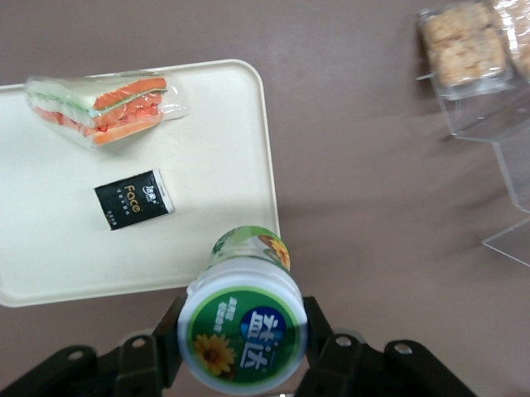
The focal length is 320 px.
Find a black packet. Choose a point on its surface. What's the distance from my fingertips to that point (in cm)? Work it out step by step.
Where the fingertips would meet: at (248, 308), depth ≈ 15.5 cm
Black packet: at (131, 200), depth ≈ 36.7 cm
Ahead = object depth - fingertip depth = 36.7 - 15.5 = 21.2 cm
Right of the fingertips ≈ -14.9 cm
Down from the fingertips ≈ -5.2 cm
Distance = √(ahead² + right² + down²) = √(21.2² + (-14.9)² + (-5.2)²) = 26.4 cm
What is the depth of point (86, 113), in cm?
27.9
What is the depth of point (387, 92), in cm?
38.3
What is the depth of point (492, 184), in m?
0.410
